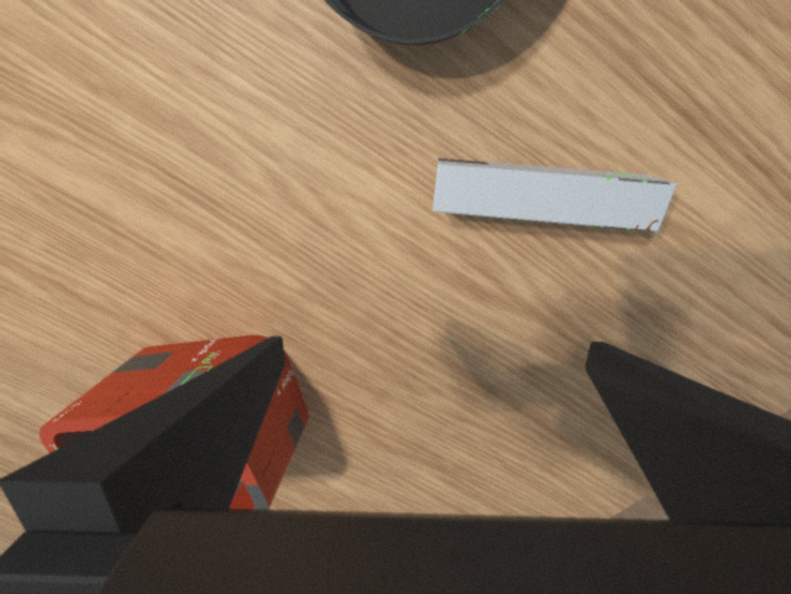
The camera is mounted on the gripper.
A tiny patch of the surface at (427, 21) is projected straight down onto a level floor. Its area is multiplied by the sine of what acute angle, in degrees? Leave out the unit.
90
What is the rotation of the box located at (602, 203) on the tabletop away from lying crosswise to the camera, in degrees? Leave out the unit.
4
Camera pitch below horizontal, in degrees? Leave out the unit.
63
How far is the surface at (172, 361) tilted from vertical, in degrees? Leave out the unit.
0
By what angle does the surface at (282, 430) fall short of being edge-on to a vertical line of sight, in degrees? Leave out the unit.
0
